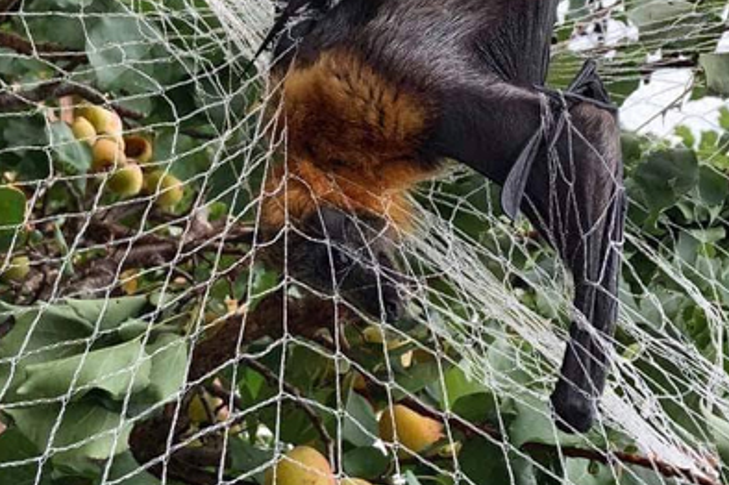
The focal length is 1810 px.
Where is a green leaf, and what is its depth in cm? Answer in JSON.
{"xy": [111, 373], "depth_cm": 91.6}
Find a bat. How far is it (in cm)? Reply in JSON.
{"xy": [437, 111], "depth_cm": 104.4}
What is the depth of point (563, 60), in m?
1.24
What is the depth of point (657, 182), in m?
1.14
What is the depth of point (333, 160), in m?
1.11
